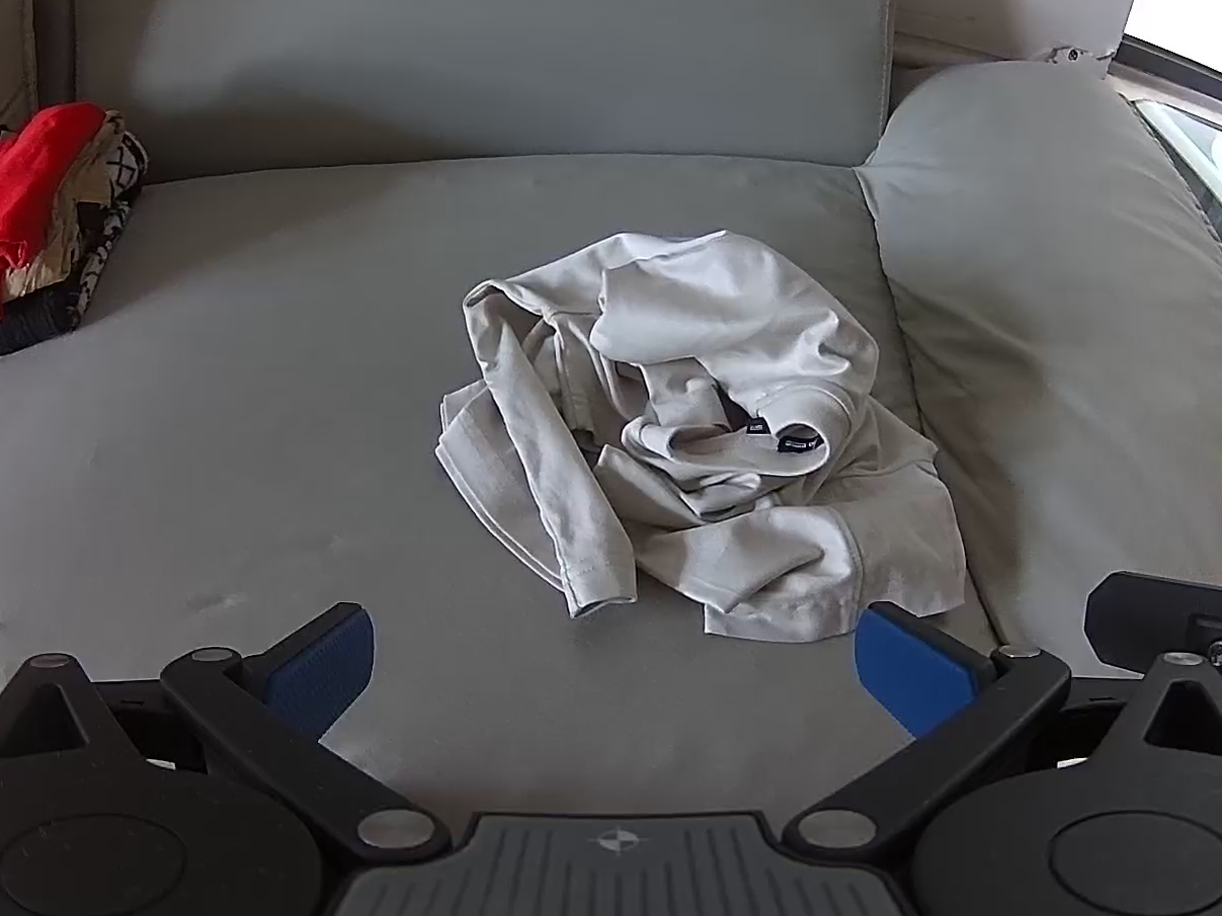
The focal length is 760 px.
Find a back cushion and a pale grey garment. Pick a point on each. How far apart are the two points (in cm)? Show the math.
Back cushion: at (465, 17), depth ~ 59.0 cm
Pale grey garment: at (768, 515), depth ~ 38.7 cm
Gap in the image plane ~ 45.4 cm
Depth gap = 59.0 - 38.7 = 20.3 cm
Distance = sqrt(gap in the image plane**2 + depth gap**2) = sqrt(45.4**2 + 20.3**2) = 49.7 cm
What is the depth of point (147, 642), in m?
0.317
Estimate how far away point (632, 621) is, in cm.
34.8
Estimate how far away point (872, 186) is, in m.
0.650
